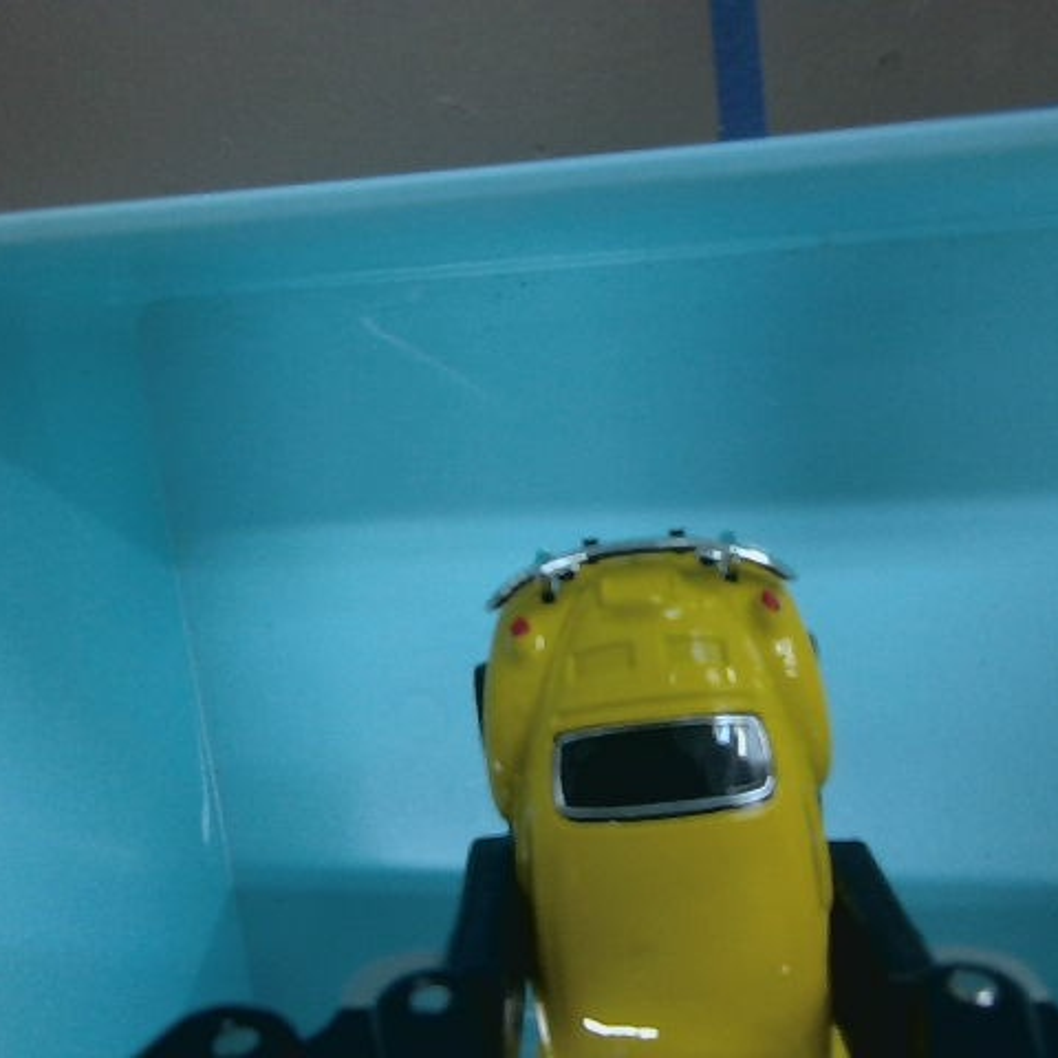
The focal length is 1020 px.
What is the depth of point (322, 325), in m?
0.247
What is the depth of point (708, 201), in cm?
16.1
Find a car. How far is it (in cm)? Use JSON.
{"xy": [655, 704], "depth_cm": 12.7}
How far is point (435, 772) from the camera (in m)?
0.274
